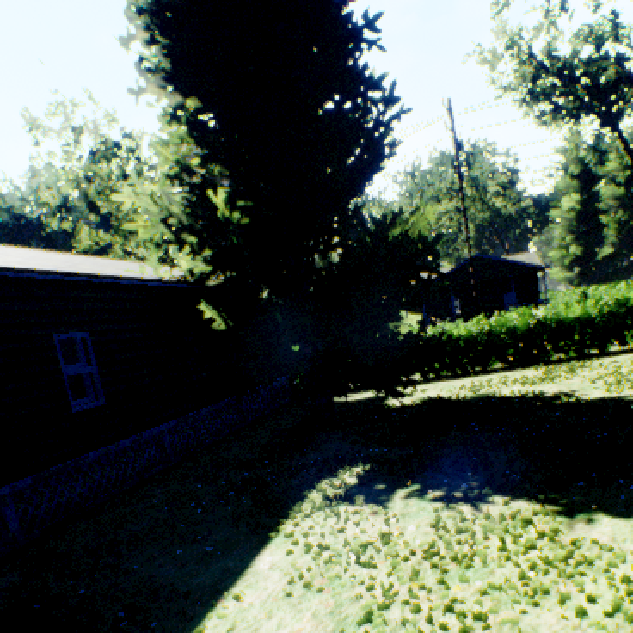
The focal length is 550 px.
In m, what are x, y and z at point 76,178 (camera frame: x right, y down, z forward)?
(-17.12, -9.50, 43.78)

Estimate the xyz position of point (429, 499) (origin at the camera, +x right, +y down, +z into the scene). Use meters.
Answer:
(1.71, 2.78, 7.85)

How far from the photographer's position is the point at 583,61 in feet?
131

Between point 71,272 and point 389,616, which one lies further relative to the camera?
point 71,272

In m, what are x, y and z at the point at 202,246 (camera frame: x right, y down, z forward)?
(-2.64, -1.51, 13.77)

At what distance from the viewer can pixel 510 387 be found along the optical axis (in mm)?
16678

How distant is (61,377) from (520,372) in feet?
49.7

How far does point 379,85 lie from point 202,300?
8.23 metres

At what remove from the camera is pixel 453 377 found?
21722 mm

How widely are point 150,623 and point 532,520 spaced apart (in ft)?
15.0

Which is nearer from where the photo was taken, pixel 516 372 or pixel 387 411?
pixel 387 411

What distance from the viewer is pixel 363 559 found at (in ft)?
20.3

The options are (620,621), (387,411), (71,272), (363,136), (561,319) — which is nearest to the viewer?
(620,621)

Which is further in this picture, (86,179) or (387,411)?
(86,179)

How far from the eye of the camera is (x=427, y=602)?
4916 millimetres

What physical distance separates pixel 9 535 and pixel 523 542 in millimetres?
8399

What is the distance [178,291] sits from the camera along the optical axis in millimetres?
14922

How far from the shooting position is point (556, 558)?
5200 mm

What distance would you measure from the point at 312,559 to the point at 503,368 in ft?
55.6

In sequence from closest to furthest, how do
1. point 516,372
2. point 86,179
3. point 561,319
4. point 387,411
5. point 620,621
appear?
point 620,621
point 387,411
point 516,372
point 561,319
point 86,179

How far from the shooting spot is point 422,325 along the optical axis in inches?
2052

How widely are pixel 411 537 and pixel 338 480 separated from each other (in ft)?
10.8

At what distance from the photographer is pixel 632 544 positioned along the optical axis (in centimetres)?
525
